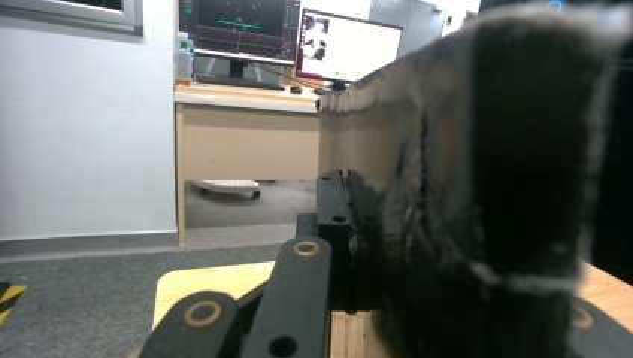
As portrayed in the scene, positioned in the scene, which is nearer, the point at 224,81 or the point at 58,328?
the point at 58,328

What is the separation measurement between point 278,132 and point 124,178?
68.9 centimetres

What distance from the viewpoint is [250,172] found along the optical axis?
61.33 inches

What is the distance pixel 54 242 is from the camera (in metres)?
1.36

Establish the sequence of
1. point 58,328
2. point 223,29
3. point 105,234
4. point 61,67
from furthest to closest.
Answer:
point 223,29 > point 105,234 > point 61,67 > point 58,328

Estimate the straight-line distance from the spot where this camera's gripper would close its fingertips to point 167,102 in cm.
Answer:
138.4

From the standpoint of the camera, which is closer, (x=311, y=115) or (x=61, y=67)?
(x=61, y=67)

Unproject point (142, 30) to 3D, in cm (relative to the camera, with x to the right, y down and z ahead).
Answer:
(-64.8, -55.3, 119.3)

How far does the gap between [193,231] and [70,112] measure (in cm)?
74.3

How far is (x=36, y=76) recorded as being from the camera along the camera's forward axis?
114.5 centimetres

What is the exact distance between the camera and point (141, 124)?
131.0cm

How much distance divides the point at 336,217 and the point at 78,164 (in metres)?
1.54

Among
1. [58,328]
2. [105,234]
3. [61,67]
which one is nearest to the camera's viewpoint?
[58,328]

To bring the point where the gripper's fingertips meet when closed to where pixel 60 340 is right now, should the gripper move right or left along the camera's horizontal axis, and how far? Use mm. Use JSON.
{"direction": "left", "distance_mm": 810}

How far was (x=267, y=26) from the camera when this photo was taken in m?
1.69

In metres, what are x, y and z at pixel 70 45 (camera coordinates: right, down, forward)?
(-0.876, -0.477, 1.143)

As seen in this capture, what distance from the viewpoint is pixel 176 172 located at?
142.0 cm

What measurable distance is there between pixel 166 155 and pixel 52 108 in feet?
1.38

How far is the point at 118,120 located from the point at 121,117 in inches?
0.69

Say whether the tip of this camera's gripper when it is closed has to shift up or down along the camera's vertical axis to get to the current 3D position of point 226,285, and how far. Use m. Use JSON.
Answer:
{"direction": "down", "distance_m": 0.140}

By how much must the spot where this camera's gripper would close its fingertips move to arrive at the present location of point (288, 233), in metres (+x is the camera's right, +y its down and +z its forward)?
(-0.162, 0.287, 1.647)

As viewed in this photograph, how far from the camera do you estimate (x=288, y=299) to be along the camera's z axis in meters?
0.06

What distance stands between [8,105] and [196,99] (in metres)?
0.64

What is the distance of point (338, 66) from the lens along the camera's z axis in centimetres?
184.0

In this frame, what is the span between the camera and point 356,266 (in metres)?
0.09

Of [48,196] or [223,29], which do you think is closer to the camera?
[48,196]

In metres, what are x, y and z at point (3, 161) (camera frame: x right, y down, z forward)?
(-1.175, -0.066, 1.208)
